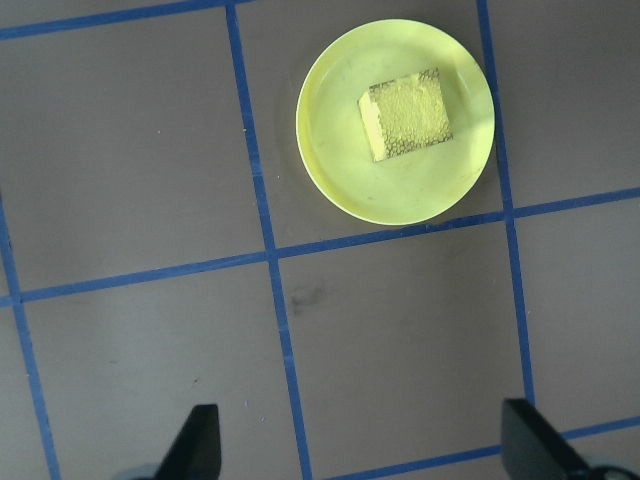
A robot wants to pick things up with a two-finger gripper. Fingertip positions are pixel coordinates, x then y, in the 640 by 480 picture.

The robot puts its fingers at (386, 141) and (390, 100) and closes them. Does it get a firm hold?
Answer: No

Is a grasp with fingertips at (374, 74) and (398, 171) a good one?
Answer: Yes

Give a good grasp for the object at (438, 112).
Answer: [[358, 130], [446, 105]]

